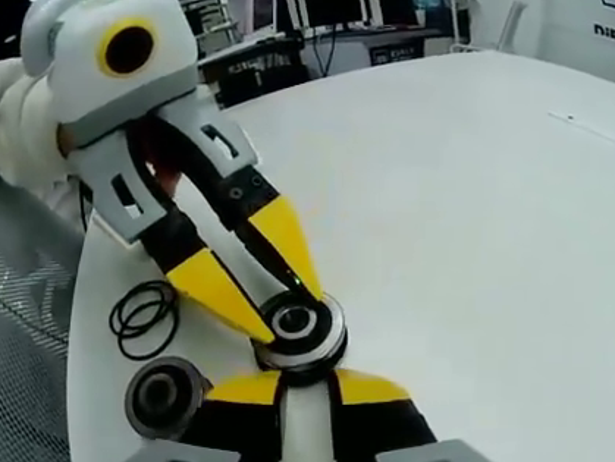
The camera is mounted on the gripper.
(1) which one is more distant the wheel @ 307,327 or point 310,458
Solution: wheel @ 307,327
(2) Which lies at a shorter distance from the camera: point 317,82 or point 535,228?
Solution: point 535,228
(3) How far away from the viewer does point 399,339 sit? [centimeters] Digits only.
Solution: 13.0
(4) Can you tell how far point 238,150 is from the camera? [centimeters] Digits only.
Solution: 14.1
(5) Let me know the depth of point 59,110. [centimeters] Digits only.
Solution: 9.4
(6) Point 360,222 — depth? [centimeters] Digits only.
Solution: 20.2
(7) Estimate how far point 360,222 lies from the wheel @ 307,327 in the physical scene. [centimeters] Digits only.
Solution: 9.8
